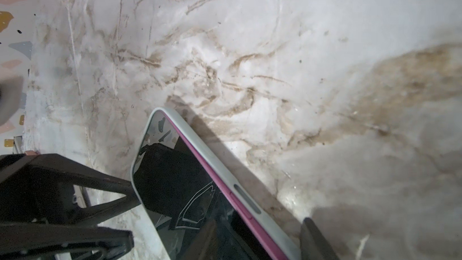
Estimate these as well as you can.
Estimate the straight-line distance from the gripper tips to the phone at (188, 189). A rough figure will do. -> 56 mm
